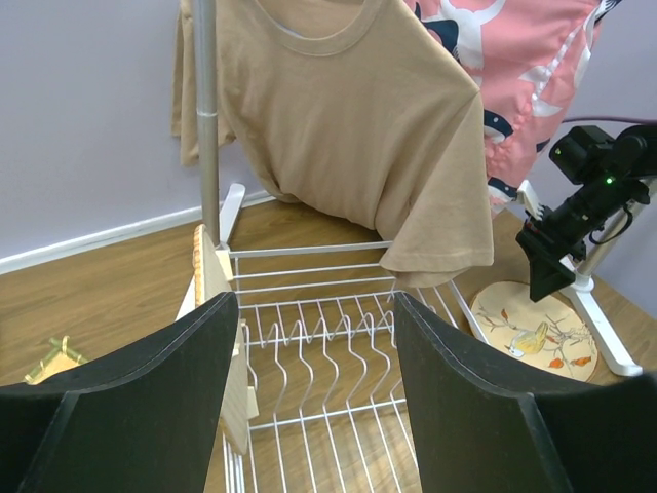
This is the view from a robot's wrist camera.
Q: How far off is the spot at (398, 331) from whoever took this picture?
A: 14.2 centimeters.
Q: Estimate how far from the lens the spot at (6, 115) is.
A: 49.1 centimeters.
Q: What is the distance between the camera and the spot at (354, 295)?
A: 63.0 centimeters.
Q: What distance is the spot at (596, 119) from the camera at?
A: 73.3 centimeters.
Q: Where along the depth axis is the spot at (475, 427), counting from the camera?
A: 6.7 centimeters.
